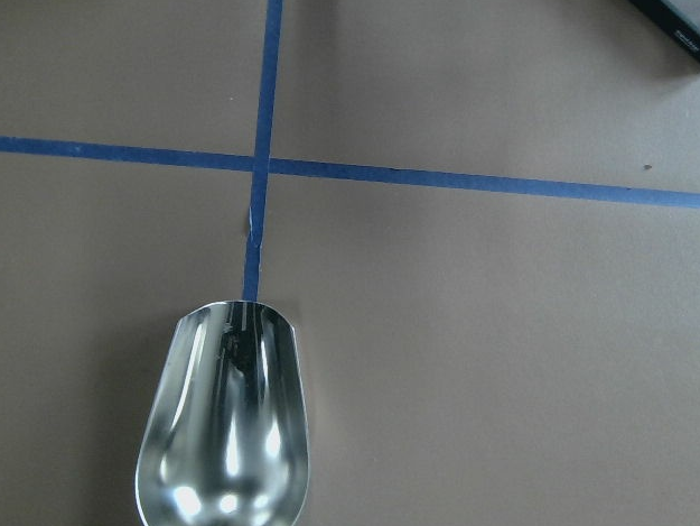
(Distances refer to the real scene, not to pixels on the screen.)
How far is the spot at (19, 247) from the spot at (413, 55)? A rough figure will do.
Around 29 cm.
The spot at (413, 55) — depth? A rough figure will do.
Around 35 cm.
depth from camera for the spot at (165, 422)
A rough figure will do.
Around 30 cm.
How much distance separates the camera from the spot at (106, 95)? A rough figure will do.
Around 34 cm.
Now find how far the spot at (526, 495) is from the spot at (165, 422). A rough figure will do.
Around 24 cm.
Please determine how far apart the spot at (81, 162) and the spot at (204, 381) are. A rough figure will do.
Around 16 cm.
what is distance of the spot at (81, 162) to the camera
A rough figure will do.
Around 34 cm.
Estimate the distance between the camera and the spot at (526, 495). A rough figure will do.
Around 34 cm.
